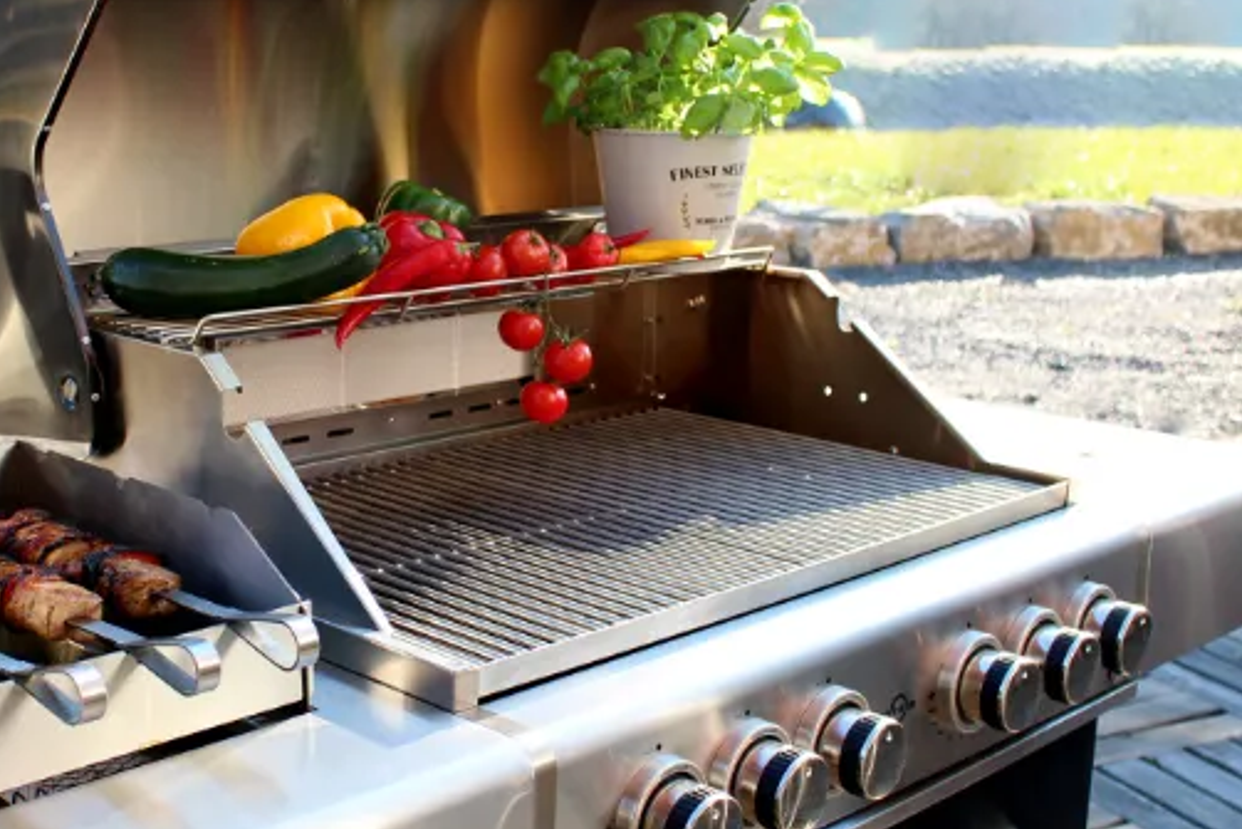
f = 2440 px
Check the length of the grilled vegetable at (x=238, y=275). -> 0.22 meters
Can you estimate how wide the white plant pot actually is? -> 0.12 meters
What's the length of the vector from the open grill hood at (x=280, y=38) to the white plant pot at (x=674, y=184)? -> 0.36 meters
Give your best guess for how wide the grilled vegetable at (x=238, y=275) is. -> 0.04 meters
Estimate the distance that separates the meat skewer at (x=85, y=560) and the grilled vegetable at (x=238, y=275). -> 0.30 meters
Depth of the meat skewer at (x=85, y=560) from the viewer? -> 1.69 meters
